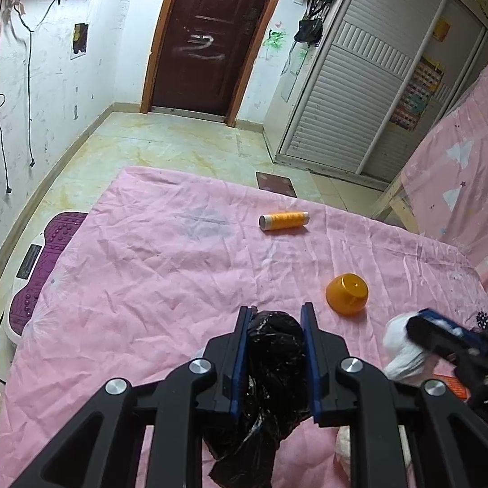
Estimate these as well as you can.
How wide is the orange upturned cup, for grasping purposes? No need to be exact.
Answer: 41 mm
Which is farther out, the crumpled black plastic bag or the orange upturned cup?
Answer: the orange upturned cup
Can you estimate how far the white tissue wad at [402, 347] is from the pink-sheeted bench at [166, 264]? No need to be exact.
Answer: 192 mm
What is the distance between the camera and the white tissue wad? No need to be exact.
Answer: 164 mm
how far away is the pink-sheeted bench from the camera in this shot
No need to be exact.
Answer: 217 mm
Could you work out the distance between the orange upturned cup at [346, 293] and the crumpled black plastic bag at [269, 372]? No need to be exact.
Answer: 155 mm
